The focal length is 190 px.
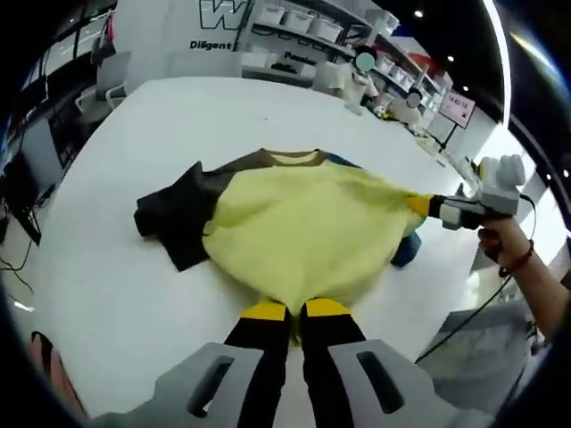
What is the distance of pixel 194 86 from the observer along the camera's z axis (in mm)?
563

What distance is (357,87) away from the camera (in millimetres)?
1367

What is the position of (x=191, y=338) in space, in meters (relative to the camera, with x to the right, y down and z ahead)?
(-0.090, 0.114, 0.128)

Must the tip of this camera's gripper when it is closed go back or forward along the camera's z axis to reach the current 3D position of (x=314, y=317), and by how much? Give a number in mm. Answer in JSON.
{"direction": "back", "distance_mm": 41}

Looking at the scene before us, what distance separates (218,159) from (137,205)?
6.23 inches

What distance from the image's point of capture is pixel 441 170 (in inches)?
34.10

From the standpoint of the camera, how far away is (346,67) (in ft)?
4.260

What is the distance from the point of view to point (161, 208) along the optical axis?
0.158 meters

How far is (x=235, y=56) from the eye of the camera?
769mm

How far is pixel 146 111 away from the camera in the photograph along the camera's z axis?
0.351 meters

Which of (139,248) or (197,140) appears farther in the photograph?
(197,140)

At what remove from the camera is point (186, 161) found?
27.0cm

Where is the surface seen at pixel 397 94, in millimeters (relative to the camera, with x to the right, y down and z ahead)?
(2276, -2531, 2932)

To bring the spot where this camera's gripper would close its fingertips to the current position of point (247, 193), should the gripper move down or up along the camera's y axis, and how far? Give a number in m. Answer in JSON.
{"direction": "up", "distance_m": 0.072}

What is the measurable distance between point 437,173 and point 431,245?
0.705 m

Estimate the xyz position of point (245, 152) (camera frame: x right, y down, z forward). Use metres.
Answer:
(-0.081, -0.113, 0.329)

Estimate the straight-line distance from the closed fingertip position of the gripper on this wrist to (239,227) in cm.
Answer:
8.4

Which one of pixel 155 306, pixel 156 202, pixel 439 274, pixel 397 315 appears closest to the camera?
pixel 155 306

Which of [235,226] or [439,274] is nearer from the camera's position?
[235,226]

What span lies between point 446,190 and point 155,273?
997mm

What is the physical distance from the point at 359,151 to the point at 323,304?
19.85 inches

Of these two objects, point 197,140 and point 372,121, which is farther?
point 372,121

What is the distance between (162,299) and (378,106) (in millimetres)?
1515

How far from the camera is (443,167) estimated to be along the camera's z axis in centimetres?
100.3

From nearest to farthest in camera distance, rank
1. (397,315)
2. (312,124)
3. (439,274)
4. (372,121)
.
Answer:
(397,315) < (439,274) < (312,124) < (372,121)

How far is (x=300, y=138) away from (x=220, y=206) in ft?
1.033

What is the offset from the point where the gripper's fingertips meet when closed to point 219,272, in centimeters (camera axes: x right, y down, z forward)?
(-7.1, 1.1, 5.6)
